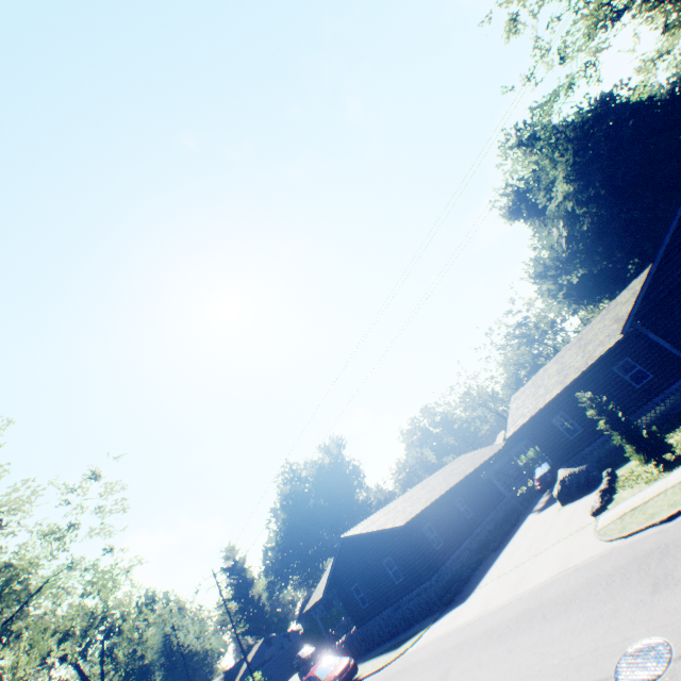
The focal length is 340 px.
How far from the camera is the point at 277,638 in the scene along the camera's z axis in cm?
5044

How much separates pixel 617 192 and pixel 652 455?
2940 centimetres

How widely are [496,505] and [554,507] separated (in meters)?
11.2

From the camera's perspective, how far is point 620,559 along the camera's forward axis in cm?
941

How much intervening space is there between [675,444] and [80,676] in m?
71.0

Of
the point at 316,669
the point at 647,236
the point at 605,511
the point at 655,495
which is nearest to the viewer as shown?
the point at 655,495

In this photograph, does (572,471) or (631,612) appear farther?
(572,471)

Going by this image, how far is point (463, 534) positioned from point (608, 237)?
3006 cm

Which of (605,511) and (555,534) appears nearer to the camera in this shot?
(605,511)

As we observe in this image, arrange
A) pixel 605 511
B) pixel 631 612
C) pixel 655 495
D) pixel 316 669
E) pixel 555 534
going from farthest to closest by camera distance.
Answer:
pixel 316 669
pixel 555 534
pixel 605 511
pixel 655 495
pixel 631 612

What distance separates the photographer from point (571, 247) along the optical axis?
35.4 metres

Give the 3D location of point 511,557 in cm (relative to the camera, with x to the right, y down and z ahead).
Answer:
(889, 1128, 1773)

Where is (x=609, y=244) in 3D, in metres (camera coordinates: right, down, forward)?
(25.92, -9.29, 32.84)

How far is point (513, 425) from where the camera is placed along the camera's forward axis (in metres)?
24.5

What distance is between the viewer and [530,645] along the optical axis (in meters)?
8.98

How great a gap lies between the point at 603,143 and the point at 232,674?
3343 inches

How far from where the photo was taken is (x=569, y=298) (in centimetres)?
4144

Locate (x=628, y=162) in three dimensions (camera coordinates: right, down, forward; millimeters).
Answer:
(25624, -15867, 30312)

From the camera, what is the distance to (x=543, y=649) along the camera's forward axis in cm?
838

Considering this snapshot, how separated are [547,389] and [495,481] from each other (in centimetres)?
834

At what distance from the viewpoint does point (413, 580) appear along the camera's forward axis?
75.6 feet

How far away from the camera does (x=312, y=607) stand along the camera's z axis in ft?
103

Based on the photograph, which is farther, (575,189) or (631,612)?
(575,189)
